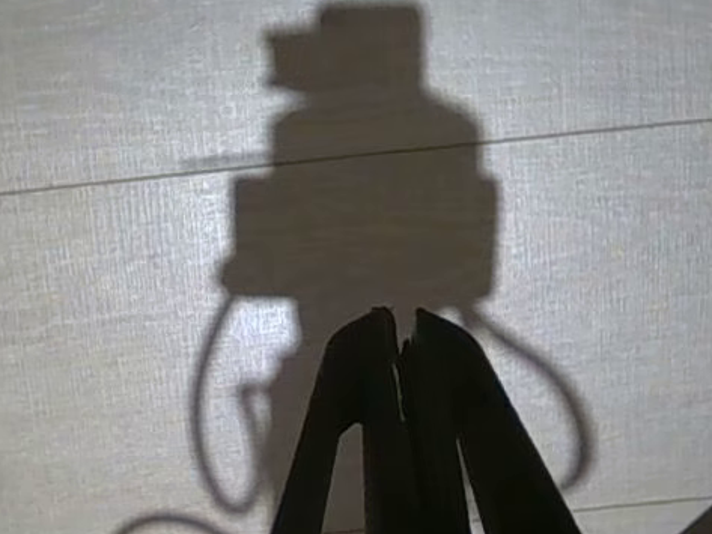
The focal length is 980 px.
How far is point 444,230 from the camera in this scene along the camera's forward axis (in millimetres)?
505

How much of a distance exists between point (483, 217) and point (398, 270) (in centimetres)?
5.0

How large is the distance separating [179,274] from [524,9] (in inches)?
8.41

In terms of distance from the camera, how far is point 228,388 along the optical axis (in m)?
0.51

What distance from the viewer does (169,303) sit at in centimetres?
50.5

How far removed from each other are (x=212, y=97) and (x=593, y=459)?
27.2 centimetres

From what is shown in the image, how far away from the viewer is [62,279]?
19.75 inches

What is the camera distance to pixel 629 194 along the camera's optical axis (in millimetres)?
505

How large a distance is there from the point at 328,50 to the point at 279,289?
0.395 ft

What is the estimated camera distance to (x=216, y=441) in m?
0.51

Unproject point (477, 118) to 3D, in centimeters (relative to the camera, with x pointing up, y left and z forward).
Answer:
(7.2, -5.9, 49.9)

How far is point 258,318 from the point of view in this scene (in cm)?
50.7

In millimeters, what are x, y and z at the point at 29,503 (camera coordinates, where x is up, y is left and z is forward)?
(-128, 178, 514)

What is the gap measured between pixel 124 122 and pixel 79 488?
0.638ft

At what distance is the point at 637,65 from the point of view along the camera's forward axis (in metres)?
0.50

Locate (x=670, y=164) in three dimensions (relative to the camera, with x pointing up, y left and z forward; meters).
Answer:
(0.049, -0.156, 0.504)

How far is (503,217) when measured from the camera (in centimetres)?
50.5

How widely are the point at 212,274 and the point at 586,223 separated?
191 mm
